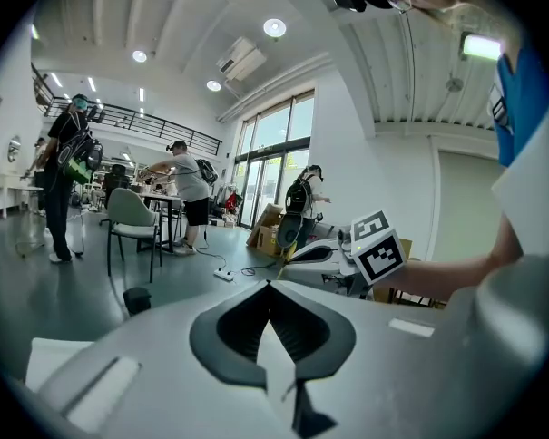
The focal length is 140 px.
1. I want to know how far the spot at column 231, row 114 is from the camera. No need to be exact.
About 4.6 m.
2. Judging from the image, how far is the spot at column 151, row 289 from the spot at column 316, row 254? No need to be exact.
About 1.4 m.
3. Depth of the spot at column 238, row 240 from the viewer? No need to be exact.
About 3.0 m.
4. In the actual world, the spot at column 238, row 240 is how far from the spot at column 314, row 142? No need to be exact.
About 2.8 m.
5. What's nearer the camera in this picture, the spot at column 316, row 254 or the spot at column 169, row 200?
The spot at column 316, row 254.
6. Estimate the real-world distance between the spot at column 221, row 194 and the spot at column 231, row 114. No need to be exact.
About 3.4 m.
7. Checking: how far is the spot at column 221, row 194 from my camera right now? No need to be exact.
About 4.6 m.
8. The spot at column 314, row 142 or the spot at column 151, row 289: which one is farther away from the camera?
The spot at column 314, row 142.
